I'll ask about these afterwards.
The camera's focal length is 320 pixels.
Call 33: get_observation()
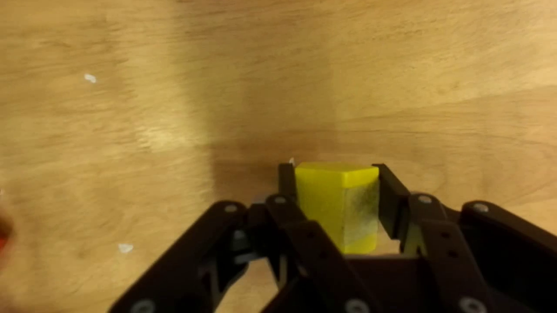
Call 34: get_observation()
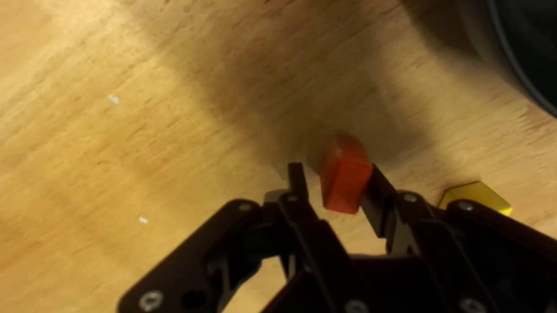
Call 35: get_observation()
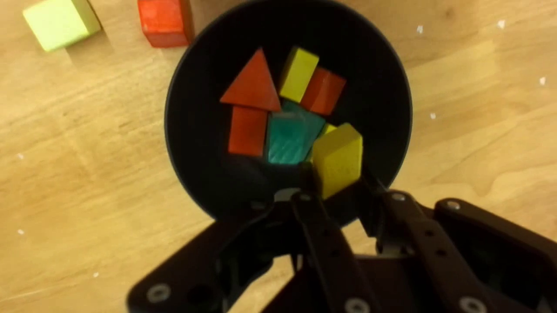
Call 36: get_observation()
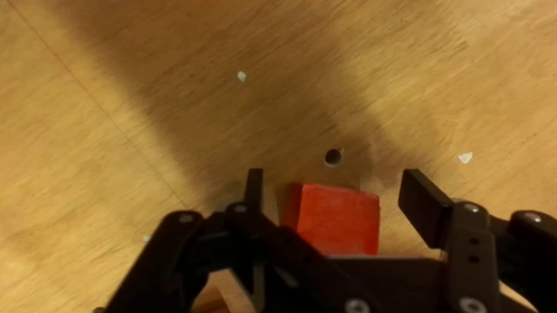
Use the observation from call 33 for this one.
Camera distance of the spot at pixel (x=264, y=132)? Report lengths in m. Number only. 0.19
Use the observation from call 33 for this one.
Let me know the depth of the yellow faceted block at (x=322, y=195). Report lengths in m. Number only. 0.14
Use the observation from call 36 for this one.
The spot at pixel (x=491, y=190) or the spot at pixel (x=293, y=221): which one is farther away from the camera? spot at pixel (x=491, y=190)
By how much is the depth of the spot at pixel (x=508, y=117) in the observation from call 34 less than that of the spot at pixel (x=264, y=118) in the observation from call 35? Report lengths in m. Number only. 0.07
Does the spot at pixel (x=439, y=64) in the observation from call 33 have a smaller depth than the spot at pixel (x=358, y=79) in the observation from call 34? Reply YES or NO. NO
